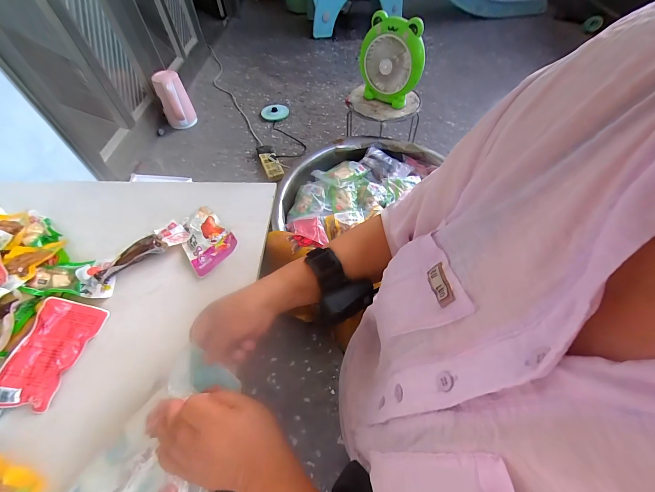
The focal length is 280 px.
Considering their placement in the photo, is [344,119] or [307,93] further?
[307,93]

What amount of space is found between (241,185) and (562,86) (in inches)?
19.93

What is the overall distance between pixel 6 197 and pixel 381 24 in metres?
1.086

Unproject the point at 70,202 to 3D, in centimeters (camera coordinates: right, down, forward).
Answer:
(-49.3, -8.4, 54.4)

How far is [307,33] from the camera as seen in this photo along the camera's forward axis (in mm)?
2380

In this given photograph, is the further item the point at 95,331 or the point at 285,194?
the point at 285,194

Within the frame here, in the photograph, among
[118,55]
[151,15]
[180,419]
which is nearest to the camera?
[180,419]

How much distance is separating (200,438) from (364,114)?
1.063 meters

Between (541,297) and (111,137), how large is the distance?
63.07 inches

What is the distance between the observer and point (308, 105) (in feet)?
5.350

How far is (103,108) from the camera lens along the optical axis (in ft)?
3.903

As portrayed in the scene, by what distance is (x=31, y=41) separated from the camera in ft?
2.979

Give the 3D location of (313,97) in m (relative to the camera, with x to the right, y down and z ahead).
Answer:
(-0.083, -0.874, 1.675)

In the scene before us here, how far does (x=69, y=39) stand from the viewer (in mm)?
1031

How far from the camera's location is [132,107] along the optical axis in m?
1.357

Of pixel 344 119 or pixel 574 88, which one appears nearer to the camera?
pixel 574 88

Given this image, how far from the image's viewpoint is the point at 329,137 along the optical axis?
1.442 meters

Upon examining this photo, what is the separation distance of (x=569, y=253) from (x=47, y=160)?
1366 mm

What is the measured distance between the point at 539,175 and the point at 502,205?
0.084 ft

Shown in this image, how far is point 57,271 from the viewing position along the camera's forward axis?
440 millimetres

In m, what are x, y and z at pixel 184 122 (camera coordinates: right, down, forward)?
(-0.780, -0.672, 1.548)

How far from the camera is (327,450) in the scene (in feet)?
2.306

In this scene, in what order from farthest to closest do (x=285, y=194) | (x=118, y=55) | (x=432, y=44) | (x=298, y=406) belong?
(x=432, y=44)
(x=118, y=55)
(x=285, y=194)
(x=298, y=406)
